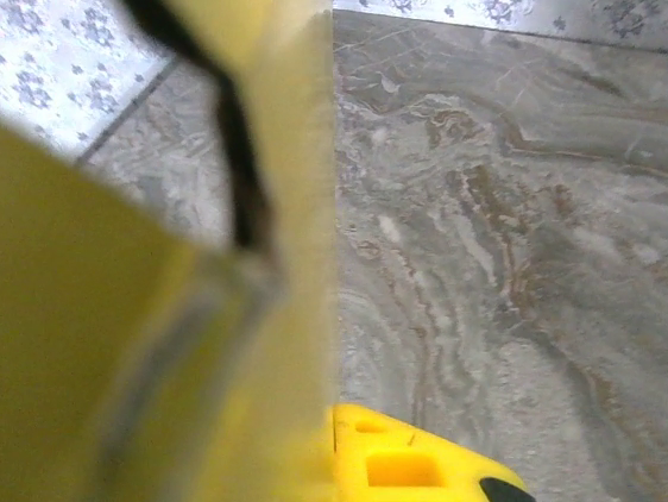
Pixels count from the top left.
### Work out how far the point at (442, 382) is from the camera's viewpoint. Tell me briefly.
It's 326 mm away.

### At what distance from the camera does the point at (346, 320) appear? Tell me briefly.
373 mm or so.

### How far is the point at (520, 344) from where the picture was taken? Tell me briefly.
It's 322 mm away.

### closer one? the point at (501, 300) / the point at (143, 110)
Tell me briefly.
The point at (501, 300) sits closer.

